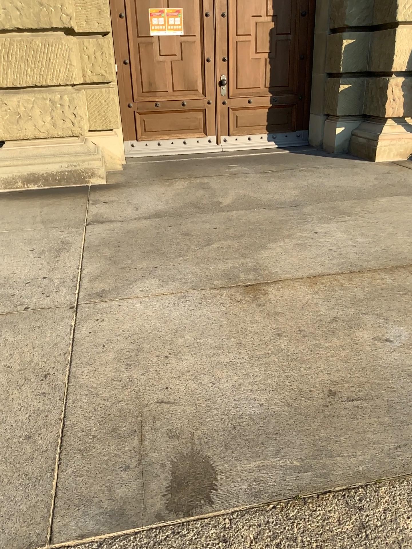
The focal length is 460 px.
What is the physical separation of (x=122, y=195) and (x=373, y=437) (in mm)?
3409

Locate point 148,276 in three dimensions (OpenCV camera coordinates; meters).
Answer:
(-0.34, 0.05, 2.73)

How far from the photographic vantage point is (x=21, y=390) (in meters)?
1.79

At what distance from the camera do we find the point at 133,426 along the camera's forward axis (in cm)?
160

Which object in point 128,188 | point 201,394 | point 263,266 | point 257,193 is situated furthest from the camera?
point 128,188

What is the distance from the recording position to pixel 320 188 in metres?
4.36

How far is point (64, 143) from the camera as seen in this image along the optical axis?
4.73 metres

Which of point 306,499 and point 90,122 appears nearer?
point 306,499

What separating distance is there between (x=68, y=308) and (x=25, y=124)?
3011 millimetres

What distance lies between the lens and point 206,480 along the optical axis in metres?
1.38

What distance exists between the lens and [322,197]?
4098mm

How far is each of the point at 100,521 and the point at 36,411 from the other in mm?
563

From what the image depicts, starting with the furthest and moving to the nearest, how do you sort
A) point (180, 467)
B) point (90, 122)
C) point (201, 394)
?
point (90, 122), point (201, 394), point (180, 467)

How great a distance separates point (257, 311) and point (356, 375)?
2.11 feet

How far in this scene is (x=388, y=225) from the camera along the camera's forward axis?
3.40 metres

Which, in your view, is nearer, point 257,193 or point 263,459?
point 263,459

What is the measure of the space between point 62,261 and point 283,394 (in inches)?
72.2

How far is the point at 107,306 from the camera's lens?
7.88 feet

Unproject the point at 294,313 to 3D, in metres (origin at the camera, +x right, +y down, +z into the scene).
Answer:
(0.45, 0.22, 2.29)

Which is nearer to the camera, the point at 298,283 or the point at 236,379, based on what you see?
the point at 236,379

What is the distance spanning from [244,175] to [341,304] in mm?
2802

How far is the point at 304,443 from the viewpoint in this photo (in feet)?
4.90

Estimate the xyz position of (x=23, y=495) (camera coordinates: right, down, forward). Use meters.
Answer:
(-0.54, 0.67, 1.35)
